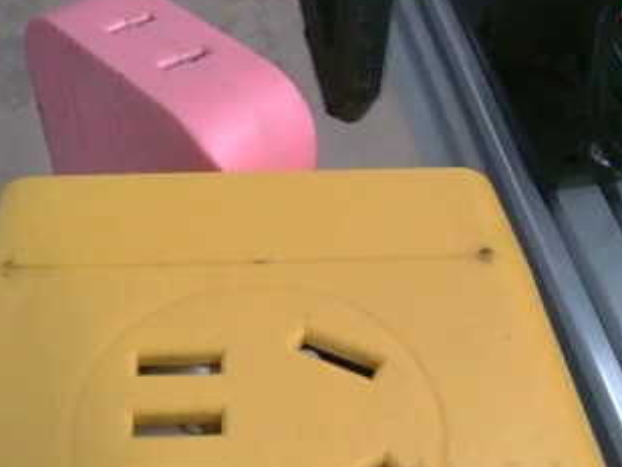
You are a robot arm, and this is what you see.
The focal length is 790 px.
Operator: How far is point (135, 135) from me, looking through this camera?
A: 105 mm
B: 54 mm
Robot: A
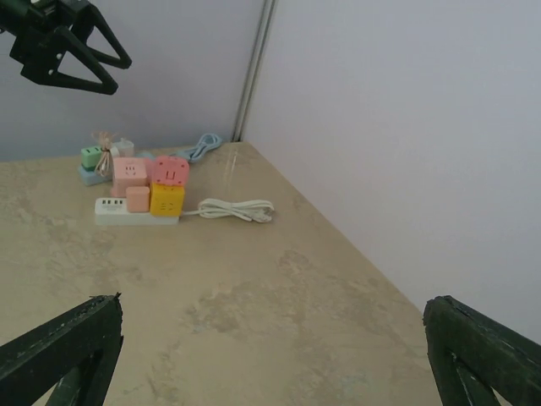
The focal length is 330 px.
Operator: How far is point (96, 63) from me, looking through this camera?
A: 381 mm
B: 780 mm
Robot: A
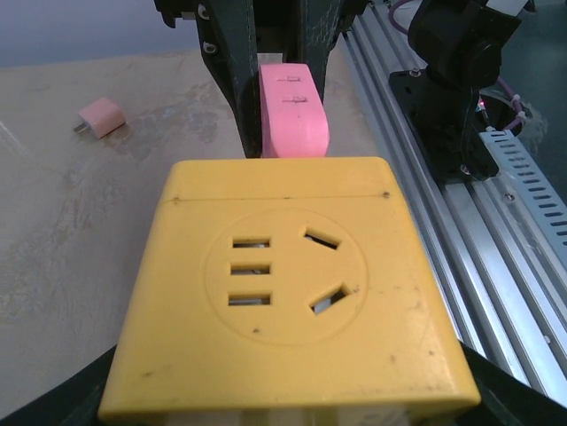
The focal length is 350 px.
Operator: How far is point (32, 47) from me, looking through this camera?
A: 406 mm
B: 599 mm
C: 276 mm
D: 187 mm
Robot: B
